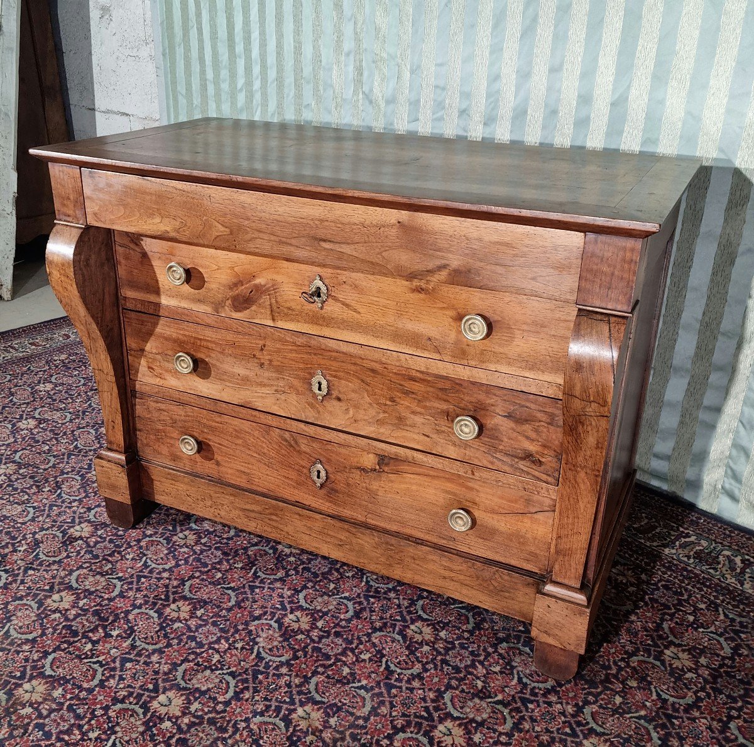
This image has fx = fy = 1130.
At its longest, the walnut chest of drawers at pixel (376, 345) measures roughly 1.2 metres.
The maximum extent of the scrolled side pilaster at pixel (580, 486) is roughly 0.7 metres.
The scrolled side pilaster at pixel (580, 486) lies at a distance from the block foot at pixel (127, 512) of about 1.1 metres.
